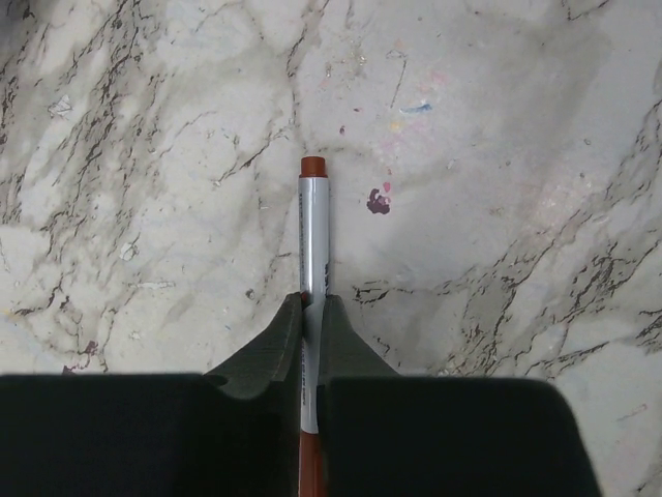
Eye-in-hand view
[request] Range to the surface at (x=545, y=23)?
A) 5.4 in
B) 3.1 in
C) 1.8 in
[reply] A
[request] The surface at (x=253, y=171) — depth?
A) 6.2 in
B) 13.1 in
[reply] A
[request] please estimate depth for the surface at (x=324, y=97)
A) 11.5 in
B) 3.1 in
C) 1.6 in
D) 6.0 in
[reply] D
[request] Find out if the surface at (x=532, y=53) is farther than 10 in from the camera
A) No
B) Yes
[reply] A
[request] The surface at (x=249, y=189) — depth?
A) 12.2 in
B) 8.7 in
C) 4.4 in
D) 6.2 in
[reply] D
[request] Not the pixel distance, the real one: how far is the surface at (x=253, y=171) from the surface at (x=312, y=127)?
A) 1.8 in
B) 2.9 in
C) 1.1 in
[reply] C
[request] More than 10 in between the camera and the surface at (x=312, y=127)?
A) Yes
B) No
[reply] B
